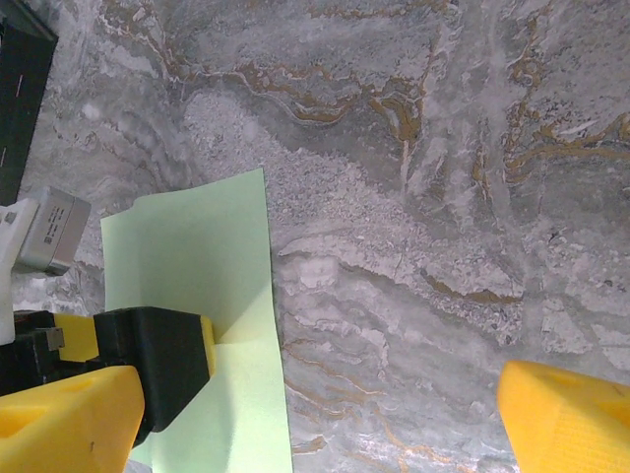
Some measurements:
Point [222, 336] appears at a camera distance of 240 mm.
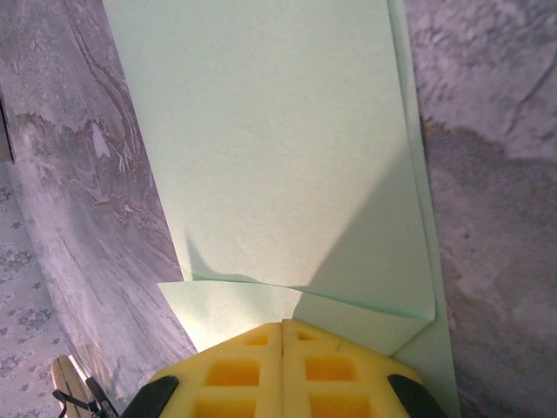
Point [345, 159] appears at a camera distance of 65 mm.
